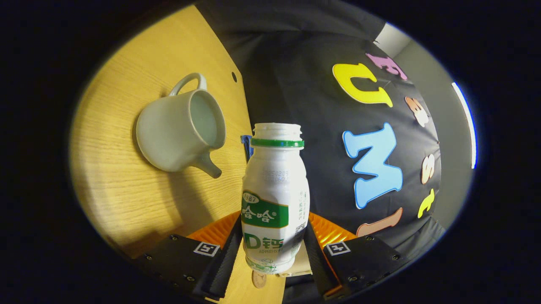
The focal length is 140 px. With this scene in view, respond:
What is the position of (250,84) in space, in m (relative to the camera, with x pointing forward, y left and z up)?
(0.500, 0.087, 0.340)

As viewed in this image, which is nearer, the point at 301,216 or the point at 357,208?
the point at 301,216

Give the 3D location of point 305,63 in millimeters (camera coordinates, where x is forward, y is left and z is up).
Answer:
(452, -152, 457)

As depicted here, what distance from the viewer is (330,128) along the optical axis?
456 mm

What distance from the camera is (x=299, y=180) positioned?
0.292ft

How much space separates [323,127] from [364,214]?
0.458 meters

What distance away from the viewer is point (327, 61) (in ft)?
1.429

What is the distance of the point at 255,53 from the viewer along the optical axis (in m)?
0.473

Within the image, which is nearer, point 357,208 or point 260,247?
point 260,247

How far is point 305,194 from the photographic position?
93 mm

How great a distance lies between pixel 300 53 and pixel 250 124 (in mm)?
457

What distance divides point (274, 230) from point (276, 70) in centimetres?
60.7

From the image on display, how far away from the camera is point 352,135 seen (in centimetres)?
43.6

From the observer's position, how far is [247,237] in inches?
3.53

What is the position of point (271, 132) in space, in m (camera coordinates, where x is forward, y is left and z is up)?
(0.086, 0.000, 0.017)

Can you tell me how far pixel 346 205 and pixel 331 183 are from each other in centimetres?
13.4

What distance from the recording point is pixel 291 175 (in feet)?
0.284

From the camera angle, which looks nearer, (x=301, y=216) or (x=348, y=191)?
(x=301, y=216)

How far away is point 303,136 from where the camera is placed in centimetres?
48.0

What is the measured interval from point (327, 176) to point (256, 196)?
0.439 meters

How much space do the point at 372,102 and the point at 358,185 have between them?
0.407m
